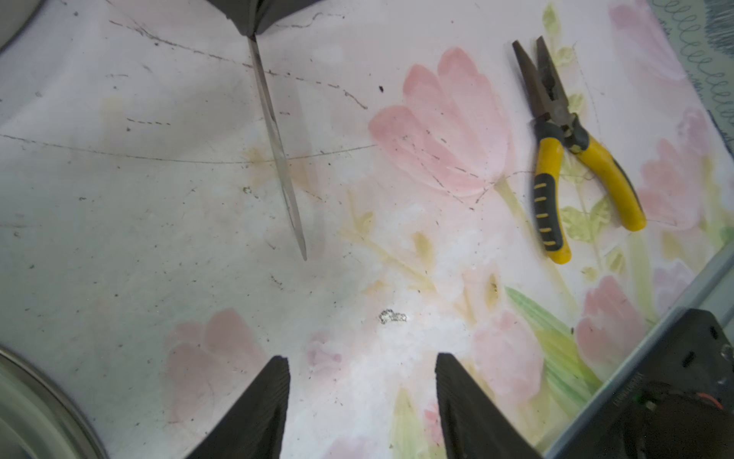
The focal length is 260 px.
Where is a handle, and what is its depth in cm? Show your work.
Location: (549, 132)
Edge pixels: (545, 121), (554, 261)
Size in the image = sqrt((554 - 545)**2 + (261 - 121)**2) = 140 px
Physical size ~ 9.7 cm
Depth = focal length * physical size / size in the image = 260 * 9.7 / 140 = 18.0 cm
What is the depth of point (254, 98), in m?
0.16
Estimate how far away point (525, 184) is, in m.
0.19
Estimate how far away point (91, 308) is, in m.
0.13
